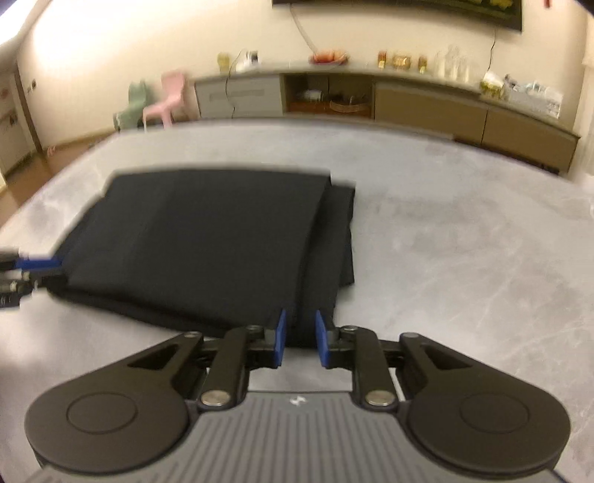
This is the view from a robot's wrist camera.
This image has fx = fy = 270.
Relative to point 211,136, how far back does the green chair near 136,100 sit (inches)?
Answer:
60.4 in.
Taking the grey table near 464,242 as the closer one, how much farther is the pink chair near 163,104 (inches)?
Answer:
63.0 in.
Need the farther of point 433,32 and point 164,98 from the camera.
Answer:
Point 164,98.
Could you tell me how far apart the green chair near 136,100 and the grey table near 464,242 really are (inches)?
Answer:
112.8 in.
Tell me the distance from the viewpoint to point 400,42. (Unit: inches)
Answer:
46.7 in.
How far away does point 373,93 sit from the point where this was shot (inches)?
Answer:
46.7 in.
